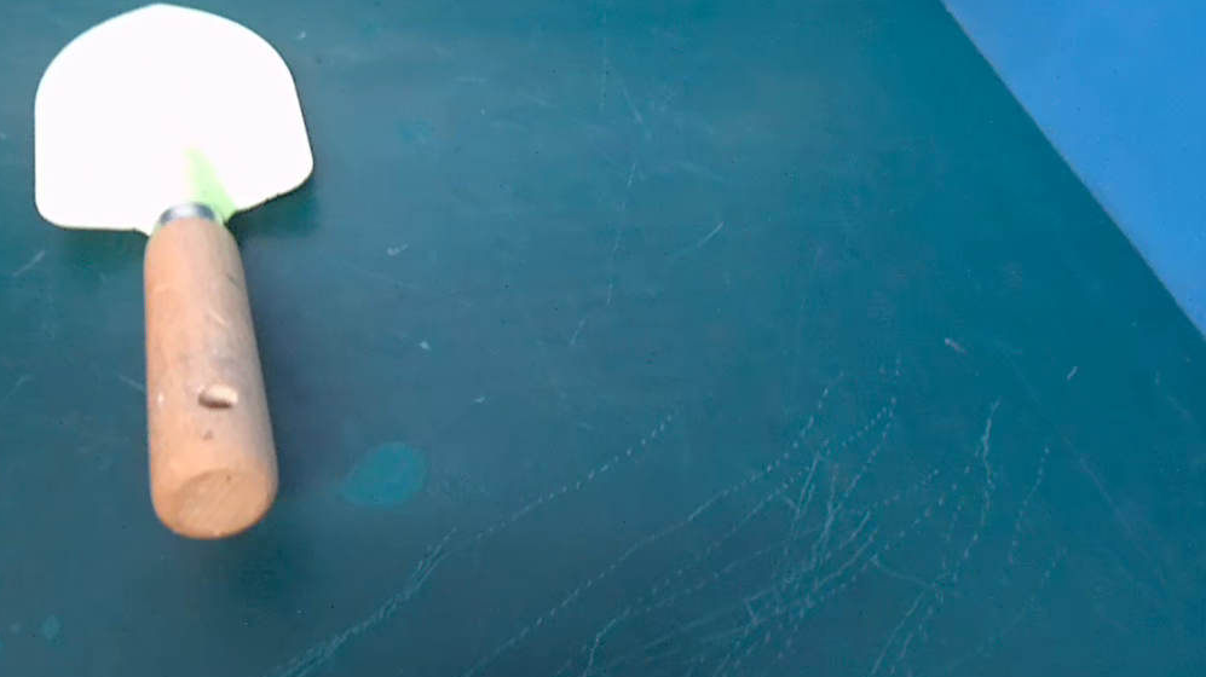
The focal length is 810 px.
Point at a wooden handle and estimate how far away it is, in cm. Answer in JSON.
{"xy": [207, 398], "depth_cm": 17.8}
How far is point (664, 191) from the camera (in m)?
0.272
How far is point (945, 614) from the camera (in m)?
0.195
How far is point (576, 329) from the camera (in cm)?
23.4
